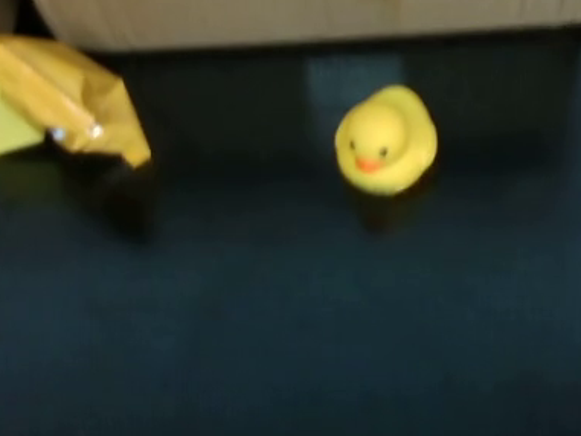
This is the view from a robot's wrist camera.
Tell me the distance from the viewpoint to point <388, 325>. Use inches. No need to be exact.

About 16 in from the camera.

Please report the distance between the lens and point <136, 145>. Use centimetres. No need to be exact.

That's 46 cm.

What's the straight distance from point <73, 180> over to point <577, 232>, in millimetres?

Estimated: 245 mm.

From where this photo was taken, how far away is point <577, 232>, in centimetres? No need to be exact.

42 cm from the camera.

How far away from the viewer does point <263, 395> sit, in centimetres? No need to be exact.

The camera is 40 cm from point <263, 395>.

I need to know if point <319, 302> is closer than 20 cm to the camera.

No.

